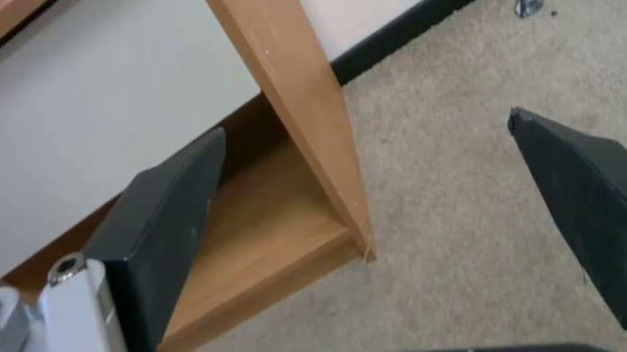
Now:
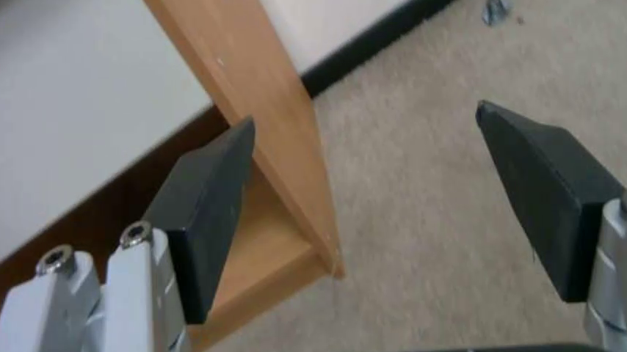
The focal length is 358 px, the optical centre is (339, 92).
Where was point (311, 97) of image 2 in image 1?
[341, 84]
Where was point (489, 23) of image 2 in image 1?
[521, 15]
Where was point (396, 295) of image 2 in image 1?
[428, 279]
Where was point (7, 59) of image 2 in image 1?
[81, 47]
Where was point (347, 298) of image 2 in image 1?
[380, 279]
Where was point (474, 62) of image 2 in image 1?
[506, 54]
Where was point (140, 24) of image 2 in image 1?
[198, 16]
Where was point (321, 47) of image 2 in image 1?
[352, 35]
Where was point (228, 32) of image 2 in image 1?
[272, 22]
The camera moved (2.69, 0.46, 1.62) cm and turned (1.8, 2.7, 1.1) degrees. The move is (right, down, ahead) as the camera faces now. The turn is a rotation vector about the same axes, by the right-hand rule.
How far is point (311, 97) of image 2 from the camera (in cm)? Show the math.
Same point in image 1: (341, 84)
Lens distortion: small
Corrected for the turn = (341, 84) rotated by (-1.8, -2.7, -1.1) degrees = (324, 95)
Shift in x = 324 - 311 = 13 px
Pixels from centre = 324 - 339 = -15 px
Depth = (focal length · move right - pixels from centre · move ahead) / shift = (358 · 2.69 - (-15) · 1.62) / 13 = (963.02 - (-24.3)) / 13 = 987.32 / 13 = 75.9 cm
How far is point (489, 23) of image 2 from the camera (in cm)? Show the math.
Same point in image 1: (521, 15)
Lens distortion: small, but non-square pixels can throw off triangulation
Depth ≈ 68.1 cm
